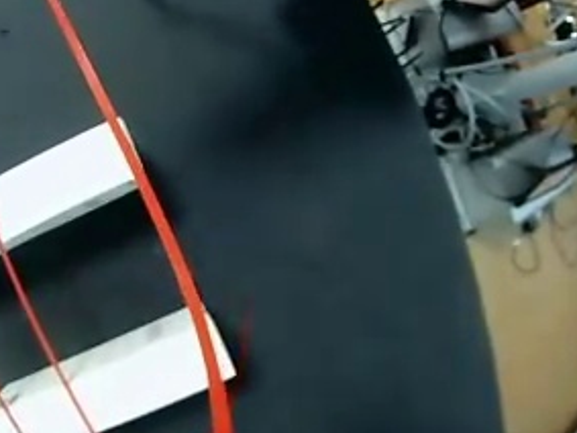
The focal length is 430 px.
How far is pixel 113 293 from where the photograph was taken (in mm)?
481

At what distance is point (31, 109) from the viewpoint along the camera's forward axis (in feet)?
1.487

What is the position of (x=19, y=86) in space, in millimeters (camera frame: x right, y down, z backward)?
(-328, -172, -448)

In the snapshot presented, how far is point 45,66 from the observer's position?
1.504 ft

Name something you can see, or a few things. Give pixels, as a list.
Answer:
- red tape [217,403]

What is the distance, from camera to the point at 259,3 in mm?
543

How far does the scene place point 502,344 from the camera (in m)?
1.637

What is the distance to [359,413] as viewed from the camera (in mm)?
576

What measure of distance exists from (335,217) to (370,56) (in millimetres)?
241

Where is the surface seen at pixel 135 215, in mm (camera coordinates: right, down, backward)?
(-180, -3, -491)

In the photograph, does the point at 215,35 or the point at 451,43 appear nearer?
the point at 215,35

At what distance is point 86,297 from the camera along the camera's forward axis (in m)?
0.471

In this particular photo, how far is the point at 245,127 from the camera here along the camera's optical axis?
533 millimetres

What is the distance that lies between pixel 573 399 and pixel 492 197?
4.895ft

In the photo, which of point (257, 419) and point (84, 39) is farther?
point (257, 419)

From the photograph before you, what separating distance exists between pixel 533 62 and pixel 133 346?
6.269 ft

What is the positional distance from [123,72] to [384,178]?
0.370 meters
